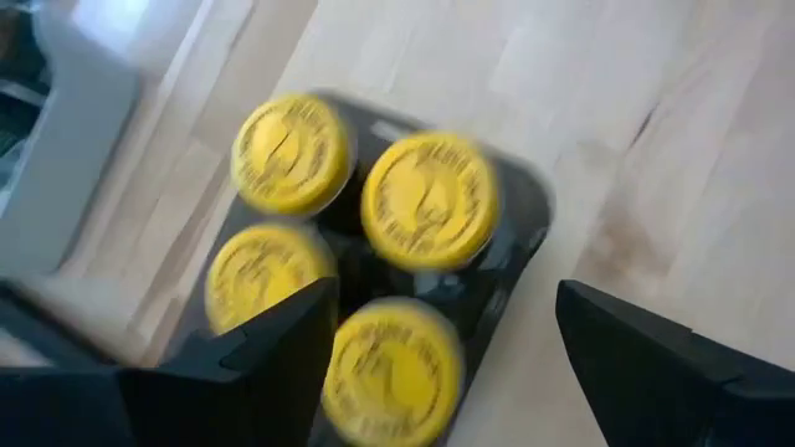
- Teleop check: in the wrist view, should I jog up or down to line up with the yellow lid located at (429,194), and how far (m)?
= 0.018 up
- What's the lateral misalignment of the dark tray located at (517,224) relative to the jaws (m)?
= 0.043 to the right
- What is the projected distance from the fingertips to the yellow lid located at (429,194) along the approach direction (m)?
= 0.042
